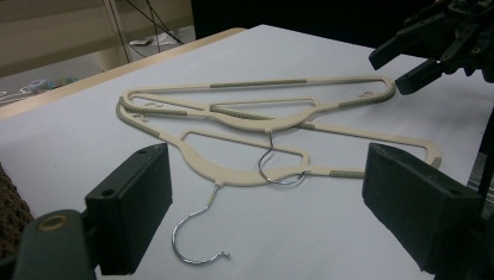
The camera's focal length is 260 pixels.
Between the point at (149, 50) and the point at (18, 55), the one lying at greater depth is the point at (149, 50).
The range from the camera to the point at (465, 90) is 39 centimetres.
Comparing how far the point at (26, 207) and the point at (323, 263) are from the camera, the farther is the point at (26, 207).
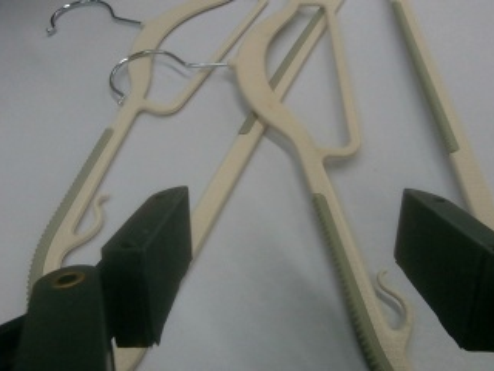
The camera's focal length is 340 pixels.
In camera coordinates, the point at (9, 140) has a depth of 20 centimetres.
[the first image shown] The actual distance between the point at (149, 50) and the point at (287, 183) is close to 177 centimetres.
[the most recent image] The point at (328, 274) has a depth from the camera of 15 centimetres.
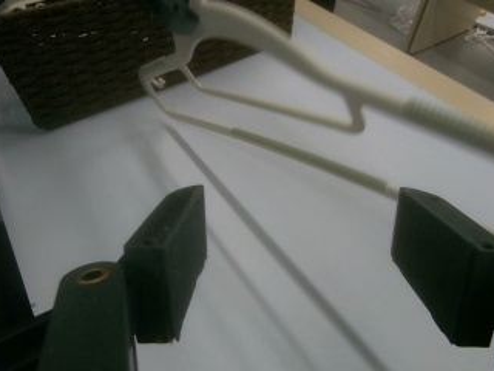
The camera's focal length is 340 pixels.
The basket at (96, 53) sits 37 centimetres from the camera.
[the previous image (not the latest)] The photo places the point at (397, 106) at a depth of 20 centimetres.
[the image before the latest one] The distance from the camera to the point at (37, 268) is 16 centimetres.
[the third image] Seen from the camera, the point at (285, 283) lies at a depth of 28 centimetres.
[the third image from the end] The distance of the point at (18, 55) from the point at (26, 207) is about 138 centimetres.
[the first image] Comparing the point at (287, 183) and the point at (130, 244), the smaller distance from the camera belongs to the point at (130, 244).
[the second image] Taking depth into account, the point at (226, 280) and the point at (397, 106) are 15 centimetres apart.
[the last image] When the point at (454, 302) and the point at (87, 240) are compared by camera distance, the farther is the point at (87, 240).
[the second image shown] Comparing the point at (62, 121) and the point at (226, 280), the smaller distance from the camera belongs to the point at (226, 280).
